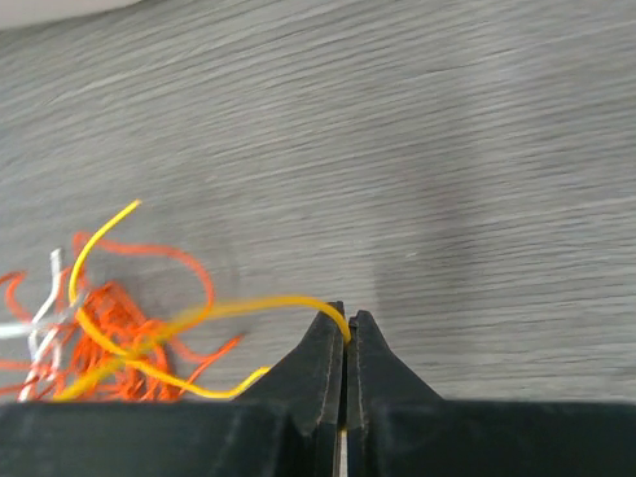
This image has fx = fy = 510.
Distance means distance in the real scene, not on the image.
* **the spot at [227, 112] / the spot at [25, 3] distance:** 3 inches.
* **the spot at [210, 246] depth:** 8 inches.
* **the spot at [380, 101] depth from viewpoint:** 7 inches.
